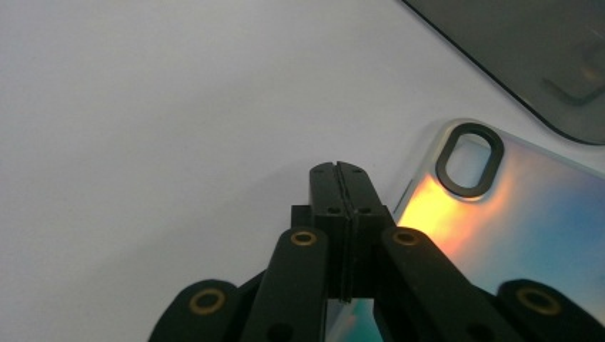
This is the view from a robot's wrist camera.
Question: i need the depth for the case at [515, 207]
Answer: 0.116 m

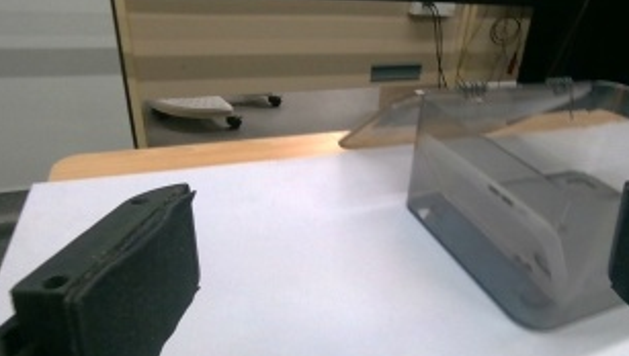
Question: i need the depth for point [25, 181]
Answer: 1.377 m

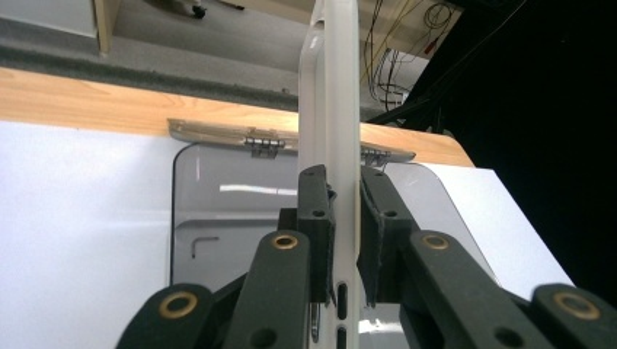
Question: i need the depth for the open box at [219, 211]
Answer: 0.298 m

